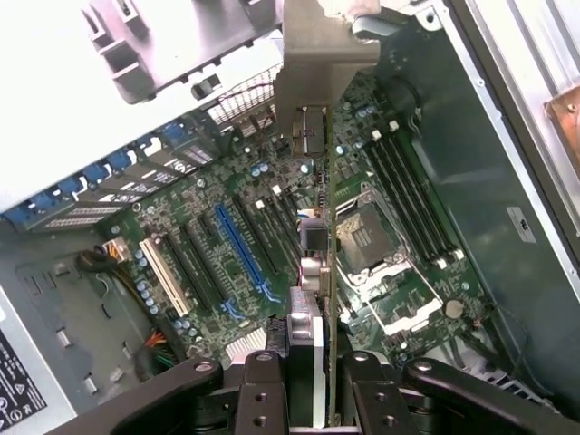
Operator: Where in the image do you see the processor socket, and how far from the camera (in centimetres)?
Robot: [362, 237], 37.3cm
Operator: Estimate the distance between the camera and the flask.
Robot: I can't answer that: there isn't a flask in the photo.
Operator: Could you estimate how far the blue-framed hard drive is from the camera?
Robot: This image doesn't seem to have a blue-framed hard drive in it.
Operator: Can you tell how far the point at [507, 317] is from the camera?
Robot: 36.5cm
Operator: Estimate how far from the lens the point at [212, 185] is.
Robot: 36.8cm
